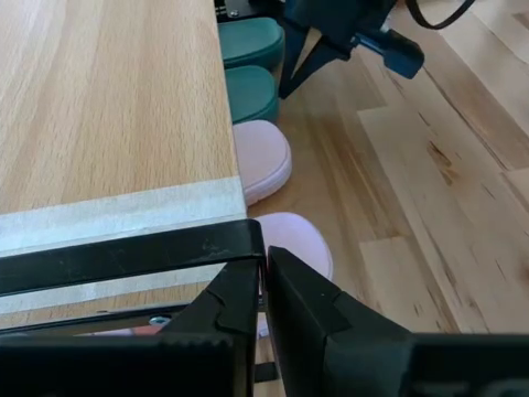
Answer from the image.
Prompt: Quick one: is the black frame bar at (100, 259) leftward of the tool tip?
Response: Yes

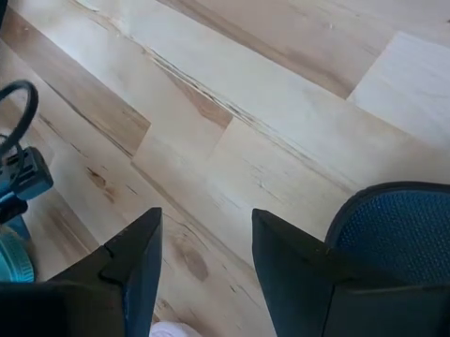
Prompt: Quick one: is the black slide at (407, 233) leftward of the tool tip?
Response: No

